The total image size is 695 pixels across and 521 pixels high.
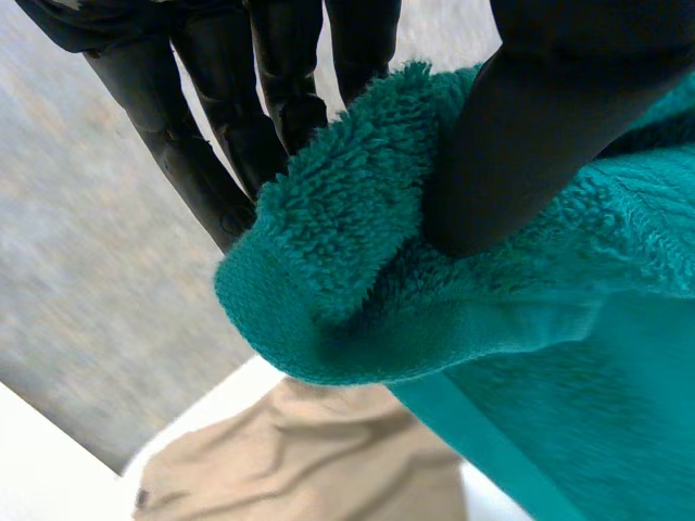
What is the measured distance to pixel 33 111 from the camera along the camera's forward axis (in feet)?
1.703

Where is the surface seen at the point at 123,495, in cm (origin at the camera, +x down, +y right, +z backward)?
(30.5, -29.7, -55.6)

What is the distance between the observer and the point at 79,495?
540 mm

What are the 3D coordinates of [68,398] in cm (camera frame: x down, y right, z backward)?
(18.8, -39.0, -58.9)

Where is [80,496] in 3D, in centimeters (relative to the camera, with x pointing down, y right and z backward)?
(29.8, -34.2, -54.0)

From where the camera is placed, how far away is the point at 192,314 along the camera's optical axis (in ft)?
2.066

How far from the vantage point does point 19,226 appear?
53.6cm

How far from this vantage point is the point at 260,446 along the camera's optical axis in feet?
1.327

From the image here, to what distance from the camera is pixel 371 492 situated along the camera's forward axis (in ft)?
1.060

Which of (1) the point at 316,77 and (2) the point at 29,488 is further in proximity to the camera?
(1) the point at 316,77

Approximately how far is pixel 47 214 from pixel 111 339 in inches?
7.31

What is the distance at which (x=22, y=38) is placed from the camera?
19.78 inches

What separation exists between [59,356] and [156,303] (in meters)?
0.143

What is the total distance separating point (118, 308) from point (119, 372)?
9.5 centimetres

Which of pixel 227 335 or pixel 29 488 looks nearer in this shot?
pixel 29 488

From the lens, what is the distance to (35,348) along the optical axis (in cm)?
56.4

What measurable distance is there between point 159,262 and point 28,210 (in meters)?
0.166

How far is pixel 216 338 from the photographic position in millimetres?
649

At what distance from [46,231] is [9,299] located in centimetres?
9.9

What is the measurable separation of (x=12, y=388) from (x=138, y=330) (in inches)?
6.63
